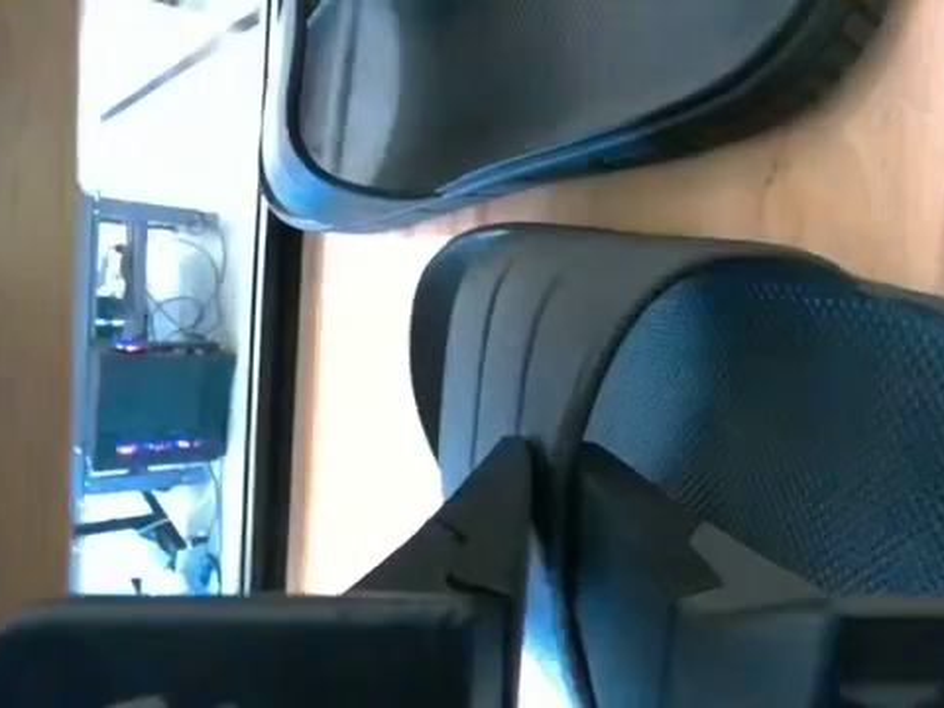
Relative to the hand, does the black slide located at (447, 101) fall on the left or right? Left.
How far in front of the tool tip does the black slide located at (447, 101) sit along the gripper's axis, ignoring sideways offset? 13.7 centimeters.
